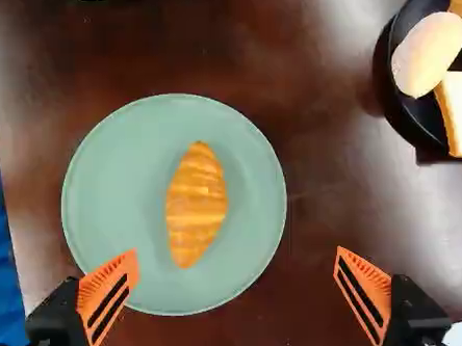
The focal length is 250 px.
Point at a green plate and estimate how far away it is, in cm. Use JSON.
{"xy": [101, 189], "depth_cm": 29.4}
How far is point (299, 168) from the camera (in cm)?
31.6
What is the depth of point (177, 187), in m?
0.266
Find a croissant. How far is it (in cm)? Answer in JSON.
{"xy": [196, 205], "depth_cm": 26.1}
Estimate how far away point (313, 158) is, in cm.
31.8
